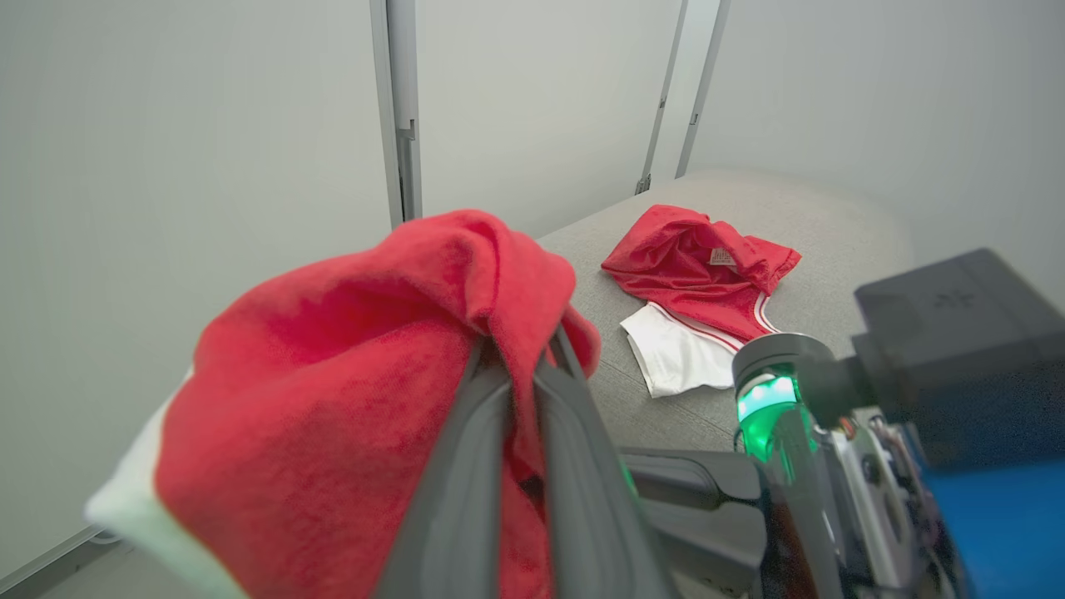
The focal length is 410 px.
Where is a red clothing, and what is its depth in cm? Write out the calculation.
Pixel: (708, 271)
Opposite edges: (624, 237), (768, 295)
Apparent size = sqrt((768 - 624)^2 + (295 - 237)^2) = 155 px
True size ≈ 18.0 cm
Distance = focal length * true size / apparent size = 410 * 18.0 / 155 = 47.6 cm
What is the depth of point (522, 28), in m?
0.771
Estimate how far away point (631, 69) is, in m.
1.161
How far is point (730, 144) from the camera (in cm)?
132.4
